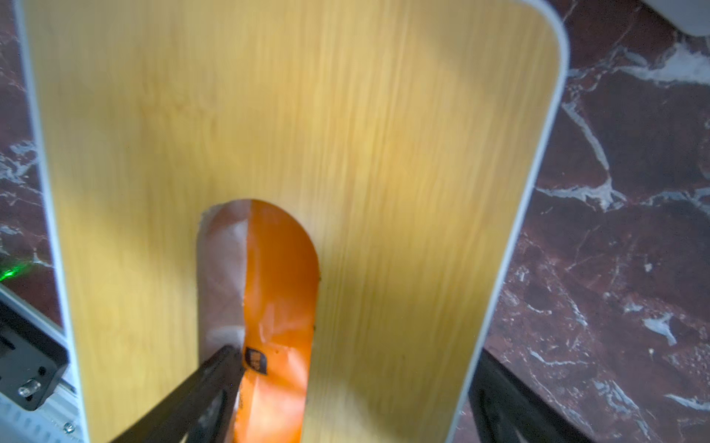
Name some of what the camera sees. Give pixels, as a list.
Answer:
- orange tissue pack [278, 275]

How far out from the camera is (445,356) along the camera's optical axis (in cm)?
6.9

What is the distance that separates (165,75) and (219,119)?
0.018 m

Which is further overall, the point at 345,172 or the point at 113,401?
the point at 113,401

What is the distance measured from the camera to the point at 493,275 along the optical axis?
0.206 feet

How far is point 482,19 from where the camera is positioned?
5.4 centimetres

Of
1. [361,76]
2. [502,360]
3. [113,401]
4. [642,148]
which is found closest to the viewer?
[361,76]

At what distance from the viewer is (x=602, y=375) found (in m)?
0.169

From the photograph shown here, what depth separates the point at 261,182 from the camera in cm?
6.7

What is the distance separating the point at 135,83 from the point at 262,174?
0.041 m

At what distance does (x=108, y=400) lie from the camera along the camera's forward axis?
3.38 inches

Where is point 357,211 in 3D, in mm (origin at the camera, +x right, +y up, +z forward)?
(2, 2, 66)

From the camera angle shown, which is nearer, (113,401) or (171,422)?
(171,422)

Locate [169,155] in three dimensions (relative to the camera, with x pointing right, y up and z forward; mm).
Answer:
(-49, 16, 69)

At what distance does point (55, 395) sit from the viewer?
8.91 inches

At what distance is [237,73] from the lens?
0.208 ft

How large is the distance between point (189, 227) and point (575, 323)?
223mm

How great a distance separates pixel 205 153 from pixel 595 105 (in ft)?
0.616
